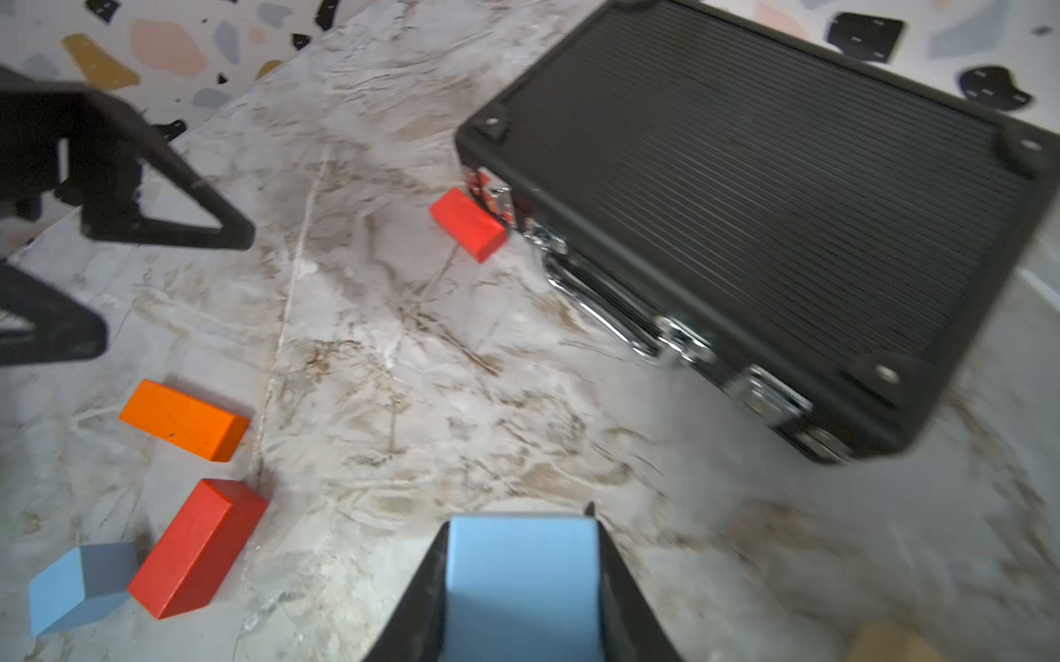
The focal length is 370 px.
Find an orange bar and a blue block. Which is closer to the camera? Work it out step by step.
Orange bar: at (174, 417), depth: about 25.5 cm
Blue block: at (520, 561), depth: about 7.0 cm
Compare the depths: 7.0 < 25.5
Closer to the camera: blue block
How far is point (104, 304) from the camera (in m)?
0.322
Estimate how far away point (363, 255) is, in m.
0.305
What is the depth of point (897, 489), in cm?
19.8
